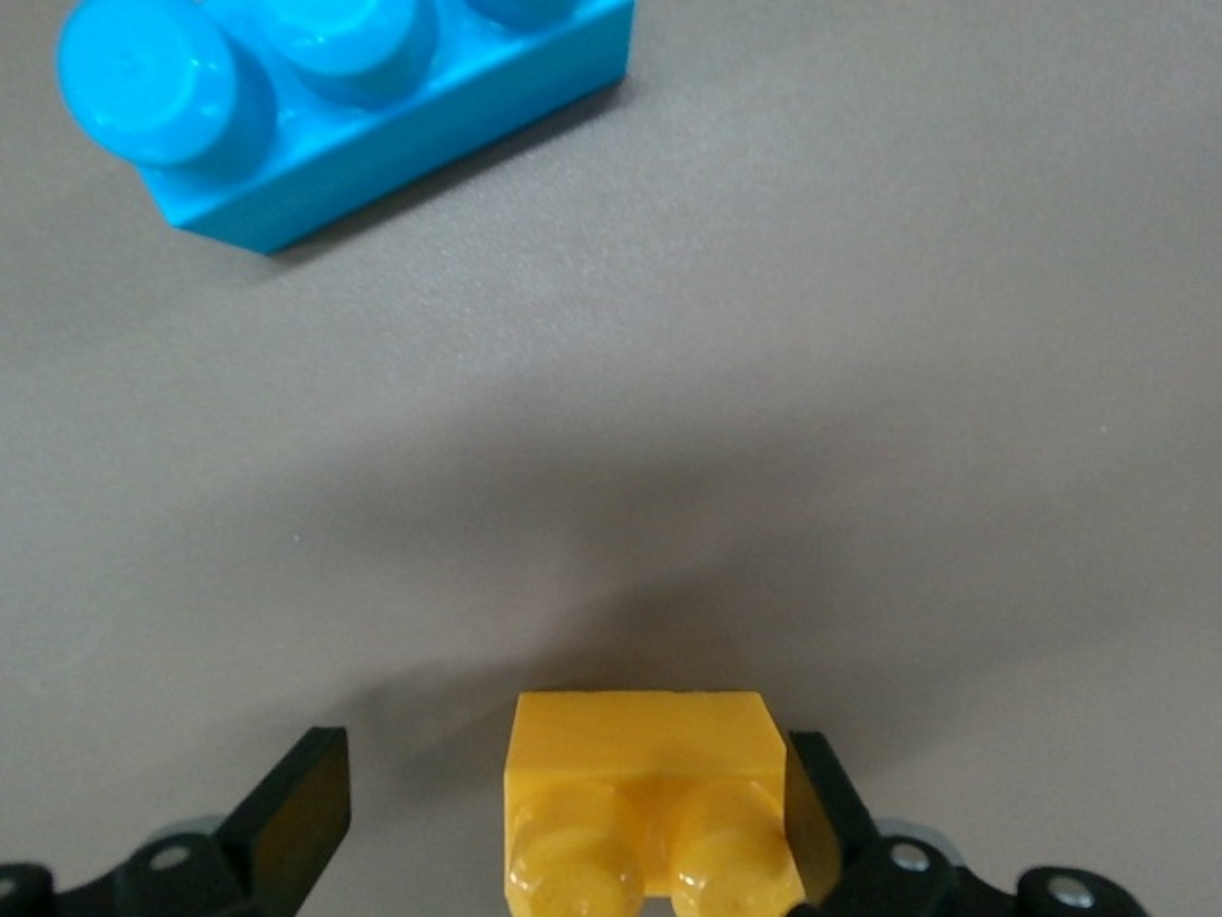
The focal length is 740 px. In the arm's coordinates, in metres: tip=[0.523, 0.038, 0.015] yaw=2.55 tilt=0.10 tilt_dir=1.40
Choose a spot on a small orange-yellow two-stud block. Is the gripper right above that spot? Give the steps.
Small orange-yellow two-stud block: pixel (646, 805)
Spot straight below the gripper: (570, 746)
Offset right in the picture ≈ 0.016 m
Offset up in the picture ≈ -0.005 m
Picture right, in the arm's axes = (cos(yaw), sin(yaw)) = (cos(2.55), sin(2.55)) = (-0.830, 0.558)
Picture up, in the arm's axes = (-sin(yaw), cos(yaw)) = (-0.558, -0.830)
Move = offset right · picture right + offset up · picture up = 0.016 · (-0.830, 0.558) + (-0.005) · (-0.558, -0.830) = (-0.010, 0.013) m
New position = tip + move = (0.523, 0.038) + (-0.010, 0.013) = (0.513, 0.051) m
Length of the move = √((-0.010)² + 0.013²) = 0.016 m
Lined up (within 0.02 m)? 0.016 < 0.02, so yes
